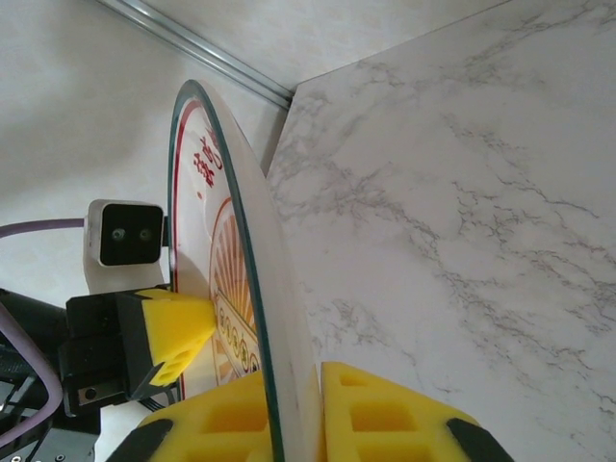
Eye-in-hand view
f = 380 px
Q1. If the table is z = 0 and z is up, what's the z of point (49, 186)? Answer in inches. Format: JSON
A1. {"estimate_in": 11.9}

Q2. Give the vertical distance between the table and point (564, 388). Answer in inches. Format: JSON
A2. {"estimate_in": 0.0}

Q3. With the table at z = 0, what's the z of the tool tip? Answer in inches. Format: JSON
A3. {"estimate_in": 8.6}

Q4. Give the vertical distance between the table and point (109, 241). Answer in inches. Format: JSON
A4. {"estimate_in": 9.8}

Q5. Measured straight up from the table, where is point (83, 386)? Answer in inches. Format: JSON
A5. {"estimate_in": 9.5}

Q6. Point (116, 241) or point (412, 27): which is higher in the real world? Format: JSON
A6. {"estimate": "point (116, 241)"}

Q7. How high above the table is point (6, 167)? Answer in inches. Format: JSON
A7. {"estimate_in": 14.1}

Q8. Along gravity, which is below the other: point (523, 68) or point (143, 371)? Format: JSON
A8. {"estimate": "point (523, 68)"}

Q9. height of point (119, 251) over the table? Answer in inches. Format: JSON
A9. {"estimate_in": 9.5}

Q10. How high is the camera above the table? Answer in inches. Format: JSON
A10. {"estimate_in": 11.0}

